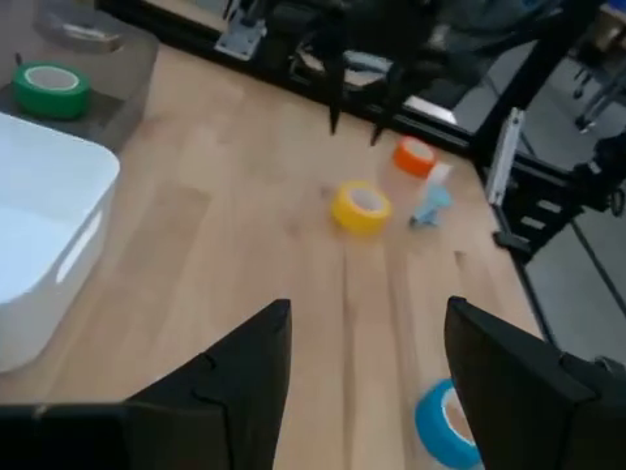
### Tallying items from right to left across the image, does the green tape roll at column 50, row 86 get tallied before the blue tape roll at column 451, row 449?
No

### Sorting detections by x ascending, would the blue tape roll at column 451, row 449 come after or before an object sitting exactly at the image centre?
After

